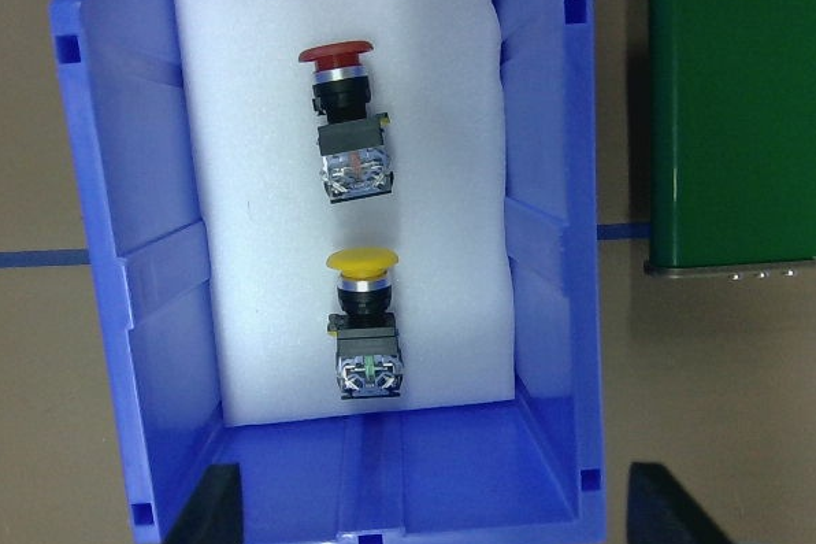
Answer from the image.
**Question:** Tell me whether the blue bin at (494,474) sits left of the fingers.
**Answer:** No.

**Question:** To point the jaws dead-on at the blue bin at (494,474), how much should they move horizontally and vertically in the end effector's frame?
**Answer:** 3.6 cm to the right; 6.8 cm down.

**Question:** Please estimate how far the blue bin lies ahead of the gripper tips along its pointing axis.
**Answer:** 13.9 cm.

